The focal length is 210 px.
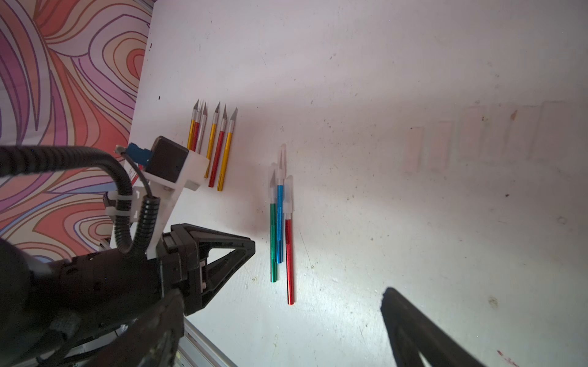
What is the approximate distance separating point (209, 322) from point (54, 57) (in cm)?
72.2

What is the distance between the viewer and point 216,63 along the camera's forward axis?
404 mm

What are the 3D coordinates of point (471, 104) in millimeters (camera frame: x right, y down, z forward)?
(163, -64, 179)

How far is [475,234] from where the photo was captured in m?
0.168

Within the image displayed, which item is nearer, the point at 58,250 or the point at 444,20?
the point at 444,20

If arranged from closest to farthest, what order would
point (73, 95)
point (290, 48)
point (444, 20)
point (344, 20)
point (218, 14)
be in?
point (444, 20)
point (344, 20)
point (290, 48)
point (218, 14)
point (73, 95)

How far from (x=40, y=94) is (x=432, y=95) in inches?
32.68

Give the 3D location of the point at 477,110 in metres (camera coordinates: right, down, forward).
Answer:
(0.166, -0.058, 0.176)

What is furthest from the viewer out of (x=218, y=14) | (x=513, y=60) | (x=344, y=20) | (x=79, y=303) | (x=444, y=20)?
(x=218, y=14)

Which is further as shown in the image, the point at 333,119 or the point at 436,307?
the point at 333,119

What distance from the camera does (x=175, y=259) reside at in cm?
17.2

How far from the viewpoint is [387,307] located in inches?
3.72

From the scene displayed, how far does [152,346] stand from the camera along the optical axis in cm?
6.8

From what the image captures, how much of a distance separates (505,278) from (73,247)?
0.892 meters

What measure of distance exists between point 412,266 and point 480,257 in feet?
0.161

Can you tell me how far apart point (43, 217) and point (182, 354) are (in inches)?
21.02

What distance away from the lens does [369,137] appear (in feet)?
0.735

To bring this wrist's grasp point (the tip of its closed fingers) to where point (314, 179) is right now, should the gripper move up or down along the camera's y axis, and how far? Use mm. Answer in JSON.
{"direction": "up", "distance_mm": 54}

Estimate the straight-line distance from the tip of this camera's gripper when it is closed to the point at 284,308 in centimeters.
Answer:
18.9

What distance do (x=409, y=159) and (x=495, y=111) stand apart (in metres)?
0.070

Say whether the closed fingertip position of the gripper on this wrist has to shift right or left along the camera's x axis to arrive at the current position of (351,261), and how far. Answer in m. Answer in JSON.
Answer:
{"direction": "right", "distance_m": 0.071}

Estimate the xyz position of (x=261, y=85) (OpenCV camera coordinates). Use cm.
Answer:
(-3.6, -14.5, 32.7)

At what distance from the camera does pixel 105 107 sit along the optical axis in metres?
0.615

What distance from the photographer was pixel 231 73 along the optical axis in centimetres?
37.4

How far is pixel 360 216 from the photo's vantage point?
0.219 m

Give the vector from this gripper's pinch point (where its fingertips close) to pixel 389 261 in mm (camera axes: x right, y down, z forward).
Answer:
(102, 20, 104)

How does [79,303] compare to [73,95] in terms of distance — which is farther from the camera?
[73,95]
